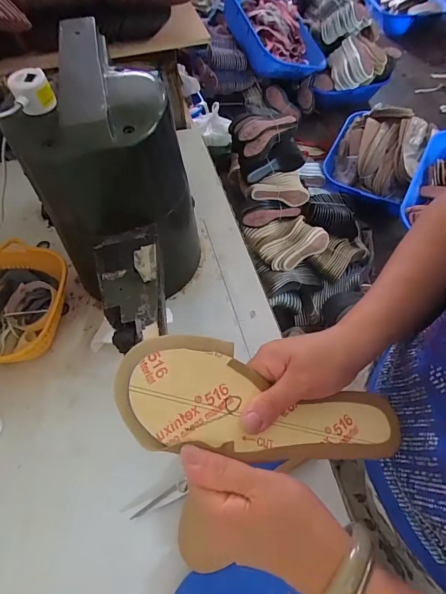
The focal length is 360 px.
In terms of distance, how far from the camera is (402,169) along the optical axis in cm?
156.6

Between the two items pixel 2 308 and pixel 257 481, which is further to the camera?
pixel 2 308

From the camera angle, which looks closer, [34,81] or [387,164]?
[34,81]

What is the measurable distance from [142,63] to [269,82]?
142.6cm

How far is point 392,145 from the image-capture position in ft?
5.15

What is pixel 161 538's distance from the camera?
1.584 ft

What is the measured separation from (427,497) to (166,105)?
1.575 ft

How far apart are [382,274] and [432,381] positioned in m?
0.12

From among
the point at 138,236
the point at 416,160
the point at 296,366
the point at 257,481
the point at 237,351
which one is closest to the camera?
the point at 257,481

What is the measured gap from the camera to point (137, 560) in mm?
478

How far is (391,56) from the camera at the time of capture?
2014 millimetres

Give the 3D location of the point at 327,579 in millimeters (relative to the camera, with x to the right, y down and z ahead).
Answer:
(67, 180, 241)

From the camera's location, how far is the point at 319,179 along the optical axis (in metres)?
1.66

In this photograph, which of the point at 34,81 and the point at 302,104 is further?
the point at 302,104

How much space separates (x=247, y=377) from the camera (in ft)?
0.97

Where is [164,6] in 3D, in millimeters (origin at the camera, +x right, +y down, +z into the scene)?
(-121, -599, 716)

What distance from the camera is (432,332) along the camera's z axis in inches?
10.31

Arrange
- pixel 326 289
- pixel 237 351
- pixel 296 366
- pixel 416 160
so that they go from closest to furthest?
pixel 296 366
pixel 237 351
pixel 326 289
pixel 416 160

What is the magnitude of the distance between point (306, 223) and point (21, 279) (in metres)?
1.06

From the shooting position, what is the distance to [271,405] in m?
0.28

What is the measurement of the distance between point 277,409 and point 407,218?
1047 millimetres

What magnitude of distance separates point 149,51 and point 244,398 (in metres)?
0.81

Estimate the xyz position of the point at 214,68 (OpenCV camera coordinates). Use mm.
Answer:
(-49, -1271, 1942)
